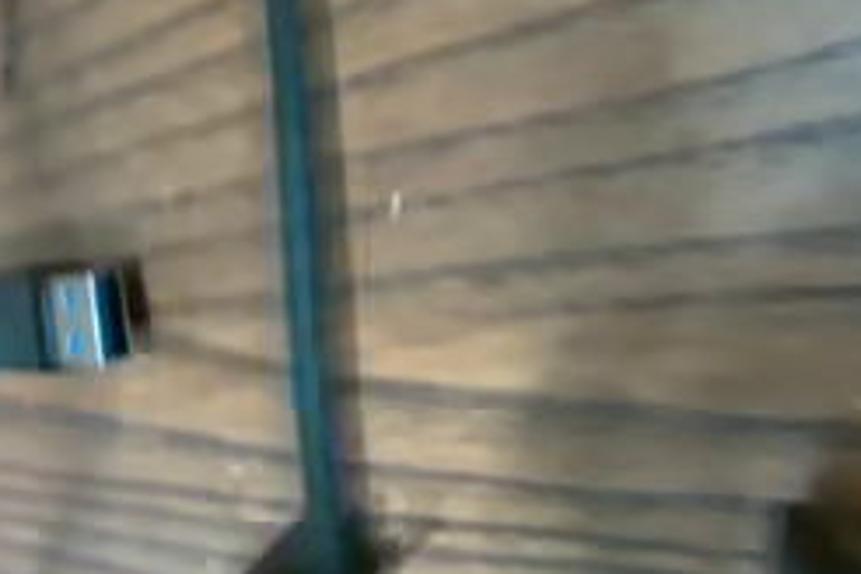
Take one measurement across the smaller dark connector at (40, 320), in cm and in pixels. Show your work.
True span ≈ 1.4 cm
Edges: (40, 267), (40, 369)
Span in pixels = 369 − 267 = 102 px
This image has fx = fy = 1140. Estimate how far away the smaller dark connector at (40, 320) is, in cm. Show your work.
Depth = focal length × true span ÷ span in pixels = 1140 × 1.4 ÷ 102 = 15.6 cm
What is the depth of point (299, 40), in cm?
12.9
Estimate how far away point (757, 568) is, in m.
0.107
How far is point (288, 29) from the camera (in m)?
0.130
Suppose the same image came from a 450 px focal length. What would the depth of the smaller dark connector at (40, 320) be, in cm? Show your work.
Depth = focal length × true span ÷ span in pixels = 450 × 1.4 ÷ 102 = 6.2 cm
